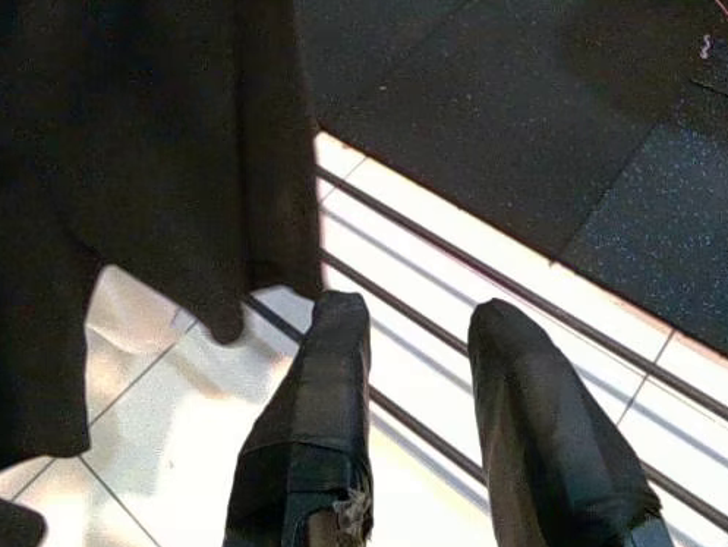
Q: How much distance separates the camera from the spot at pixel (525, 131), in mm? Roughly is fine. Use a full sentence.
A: The spot at pixel (525, 131) lies at roughly 980 mm from the camera.
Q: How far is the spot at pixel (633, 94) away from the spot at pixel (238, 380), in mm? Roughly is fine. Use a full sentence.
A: The estimated distance from the spot at pixel (238, 380) to the spot at pixel (633, 94) is 794 mm.
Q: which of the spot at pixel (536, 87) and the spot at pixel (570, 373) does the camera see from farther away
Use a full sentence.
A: Between the spot at pixel (536, 87) and the spot at pixel (570, 373), the one lying at greater depth is the spot at pixel (536, 87).
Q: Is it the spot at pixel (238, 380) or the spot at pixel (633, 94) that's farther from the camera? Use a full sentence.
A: Comparing the spot at pixel (238, 380) with the spot at pixel (633, 94), the object at greater depth is the spot at pixel (633, 94).
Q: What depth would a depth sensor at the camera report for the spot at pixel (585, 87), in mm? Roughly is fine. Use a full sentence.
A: The spot at pixel (585, 87) is at a depth of 1015 mm.
